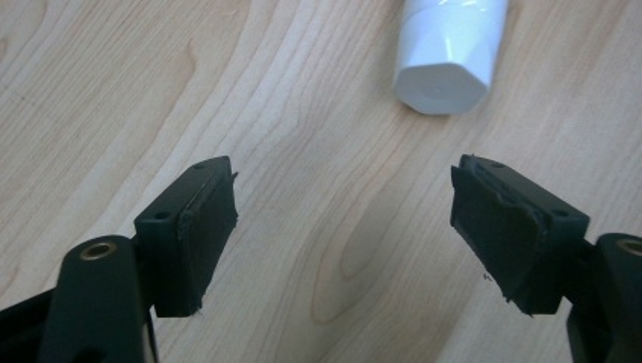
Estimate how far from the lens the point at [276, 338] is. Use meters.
Estimated at 0.135 m.
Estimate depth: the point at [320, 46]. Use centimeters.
Maybe 16.1 cm.
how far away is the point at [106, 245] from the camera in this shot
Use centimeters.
The depth is 7.0 cm.
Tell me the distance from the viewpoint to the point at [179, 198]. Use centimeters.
It's 7.9 cm away.
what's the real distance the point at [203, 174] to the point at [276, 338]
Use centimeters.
Somewhere around 8.1 cm.
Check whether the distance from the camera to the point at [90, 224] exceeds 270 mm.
No.
